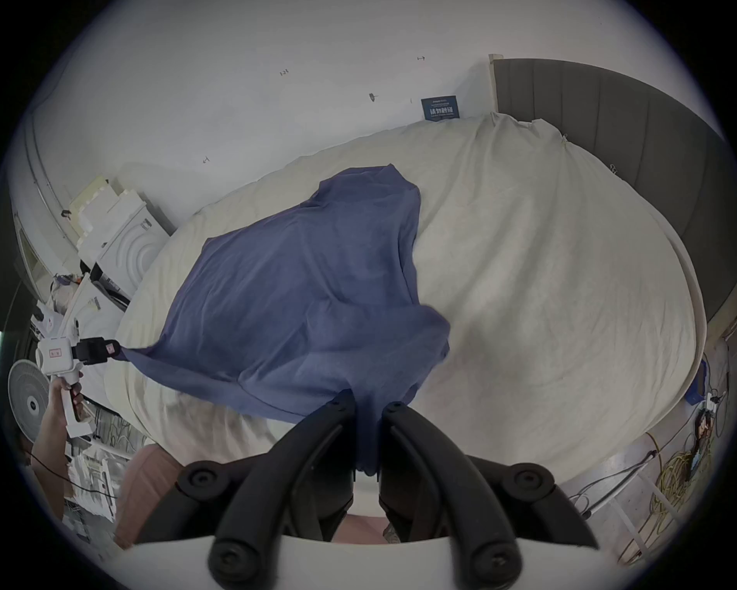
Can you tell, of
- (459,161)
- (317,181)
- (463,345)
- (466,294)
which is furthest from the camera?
(317,181)

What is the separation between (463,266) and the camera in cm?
26.0

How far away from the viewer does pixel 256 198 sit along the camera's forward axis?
2.236 feet

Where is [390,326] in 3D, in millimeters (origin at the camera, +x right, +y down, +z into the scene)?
(22, 31, 217)

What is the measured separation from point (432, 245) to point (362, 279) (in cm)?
11.0

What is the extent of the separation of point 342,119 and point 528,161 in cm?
87.5

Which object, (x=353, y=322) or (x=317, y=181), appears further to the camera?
(x=317, y=181)

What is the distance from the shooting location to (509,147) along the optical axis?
1.287 feet

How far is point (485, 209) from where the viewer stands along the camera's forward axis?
11.97 inches

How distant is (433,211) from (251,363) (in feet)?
1.166

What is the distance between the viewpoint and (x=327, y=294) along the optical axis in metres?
0.285

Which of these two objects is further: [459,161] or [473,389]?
[459,161]

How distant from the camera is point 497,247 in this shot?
258mm

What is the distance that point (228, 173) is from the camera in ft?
3.202

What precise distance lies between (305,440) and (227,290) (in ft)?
1.324

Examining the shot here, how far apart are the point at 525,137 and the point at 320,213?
1.989 feet

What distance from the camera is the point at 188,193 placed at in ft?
3.342

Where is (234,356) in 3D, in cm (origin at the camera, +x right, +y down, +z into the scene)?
(-19.5, 9.0, 27.4)

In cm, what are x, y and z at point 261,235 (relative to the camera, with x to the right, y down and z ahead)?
(-23.8, -13.2, 44.5)

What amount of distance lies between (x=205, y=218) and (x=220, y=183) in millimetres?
371

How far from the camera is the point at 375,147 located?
0.632 meters

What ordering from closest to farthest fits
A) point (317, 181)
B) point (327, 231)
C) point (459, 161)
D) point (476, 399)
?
point (476, 399) → point (327, 231) → point (459, 161) → point (317, 181)

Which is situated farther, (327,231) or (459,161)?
(459,161)
